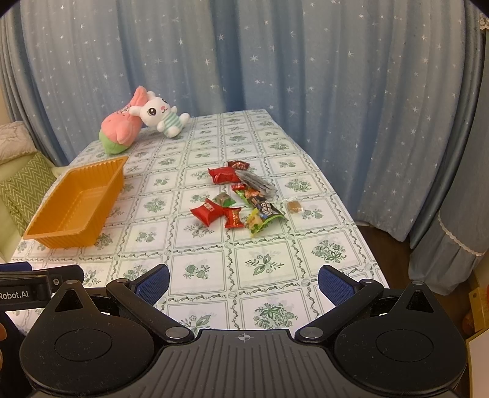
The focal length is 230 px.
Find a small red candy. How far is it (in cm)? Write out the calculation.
Location: (209, 212)
Opposite edges: (202, 204), (214, 220)
Size in pixels = √((214 - 202)² + (220 - 204)²) = 20 px
Actual size ≈ 3.4 cm
Depth = focal length × actual size / size in pixels = 230 × 3.4 / 20 = 39.1 cm
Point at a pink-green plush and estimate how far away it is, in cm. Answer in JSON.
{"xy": [121, 127], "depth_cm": 60.2}
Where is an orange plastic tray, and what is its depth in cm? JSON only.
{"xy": [72, 217], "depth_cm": 45.0}
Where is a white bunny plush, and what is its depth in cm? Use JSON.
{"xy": [155, 112], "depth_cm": 64.2}
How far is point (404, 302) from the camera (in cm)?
6.2
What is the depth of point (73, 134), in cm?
108.6
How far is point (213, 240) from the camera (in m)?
0.371
